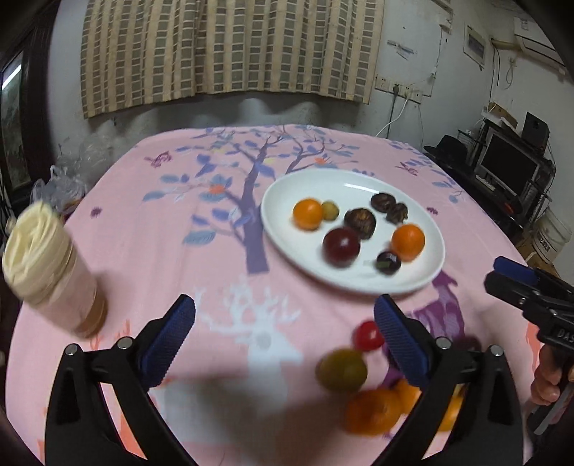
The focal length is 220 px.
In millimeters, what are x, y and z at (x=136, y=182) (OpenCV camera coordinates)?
(-275, -99, 335)

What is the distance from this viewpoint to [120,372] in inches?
1.80

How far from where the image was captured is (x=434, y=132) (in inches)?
41.87

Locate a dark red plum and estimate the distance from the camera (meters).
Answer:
[341, 247], 0.221 meters

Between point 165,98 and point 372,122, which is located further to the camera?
point 372,122

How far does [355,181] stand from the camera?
1.204ft

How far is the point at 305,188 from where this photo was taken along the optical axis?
13.51 inches

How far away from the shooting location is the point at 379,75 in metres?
0.851

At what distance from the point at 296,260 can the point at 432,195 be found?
39.9cm

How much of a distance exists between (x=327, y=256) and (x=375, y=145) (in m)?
0.530

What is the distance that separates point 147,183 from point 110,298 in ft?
0.772

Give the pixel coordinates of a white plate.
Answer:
(287,237)

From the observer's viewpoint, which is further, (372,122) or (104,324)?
(372,122)

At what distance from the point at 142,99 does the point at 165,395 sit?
1.061 m

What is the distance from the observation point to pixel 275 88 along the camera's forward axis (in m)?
0.791

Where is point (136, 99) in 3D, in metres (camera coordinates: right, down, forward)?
(-0.680, -0.631, 0.702)

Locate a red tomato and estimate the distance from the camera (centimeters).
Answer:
[368, 335], 16.5 centimeters

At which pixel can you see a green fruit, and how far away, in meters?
(342, 369), 0.134 meters

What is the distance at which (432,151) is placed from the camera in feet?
3.365

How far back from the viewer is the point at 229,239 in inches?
10.35

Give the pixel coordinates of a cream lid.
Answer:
(50,272)

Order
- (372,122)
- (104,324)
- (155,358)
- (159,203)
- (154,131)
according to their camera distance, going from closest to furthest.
1. (155,358)
2. (104,324)
3. (159,203)
4. (154,131)
5. (372,122)
